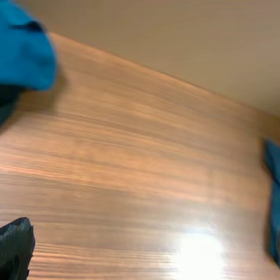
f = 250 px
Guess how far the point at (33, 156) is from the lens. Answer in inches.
It's 20.5 in away.
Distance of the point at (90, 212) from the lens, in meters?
0.522 m from the camera.
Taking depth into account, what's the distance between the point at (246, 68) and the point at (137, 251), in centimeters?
About 57.9 cm.
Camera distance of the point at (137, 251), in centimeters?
That's 53.0 cm.
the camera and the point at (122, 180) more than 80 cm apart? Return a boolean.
False
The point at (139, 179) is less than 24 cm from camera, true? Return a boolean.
False
